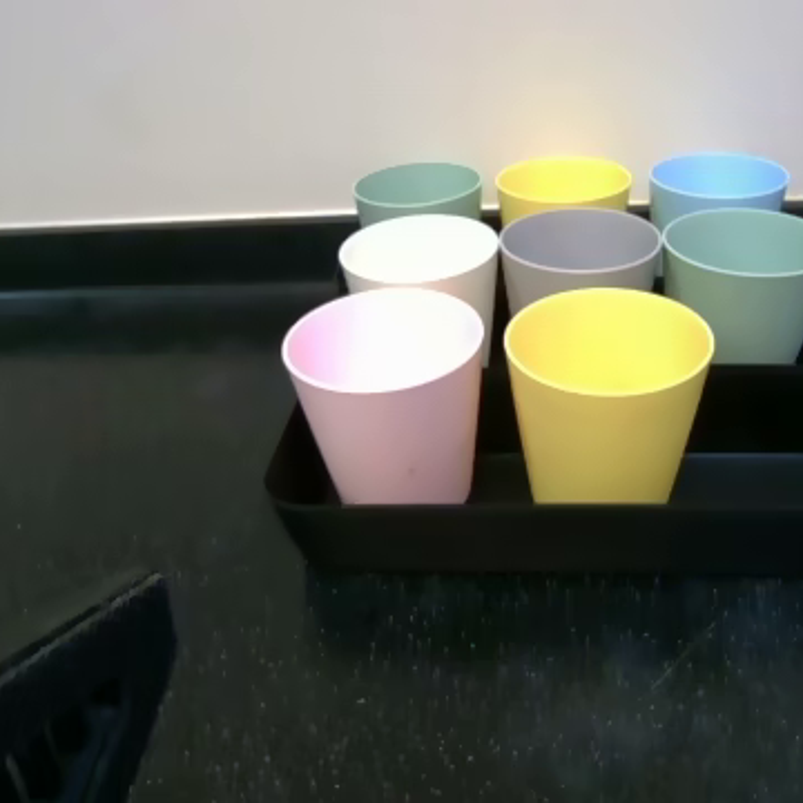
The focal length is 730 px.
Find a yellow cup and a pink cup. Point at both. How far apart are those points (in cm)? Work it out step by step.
Yellow cup: pixel (610, 346), depth: about 28.7 cm
Pink cup: pixel (382, 353), depth: about 28.7 cm
Offset across the image: about 9.0 cm
Depth offset = 28.7 - 28.7 = 0.0 cm
Total distance = sqrt(offset across the image^2 + depth offset^2) = sqrt(9.0^2 + 0.0^2) = 9.0 cm
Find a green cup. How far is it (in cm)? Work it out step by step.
Location: (436, 181)
Edge pixels: (355, 196), (480, 188)
Size in the image = sqrt((480 - 355)^2 + (196 - 188)^2) = 125 px
Actual size: about 7.0 cm
Depth = focal length * actual size / size in the image = 730 * 7.0 / 125 = 40.9 cm
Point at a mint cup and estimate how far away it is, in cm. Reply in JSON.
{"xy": [743, 291], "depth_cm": 29.3}
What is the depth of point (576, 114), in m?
0.435
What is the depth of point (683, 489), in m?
0.316
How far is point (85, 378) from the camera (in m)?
0.425
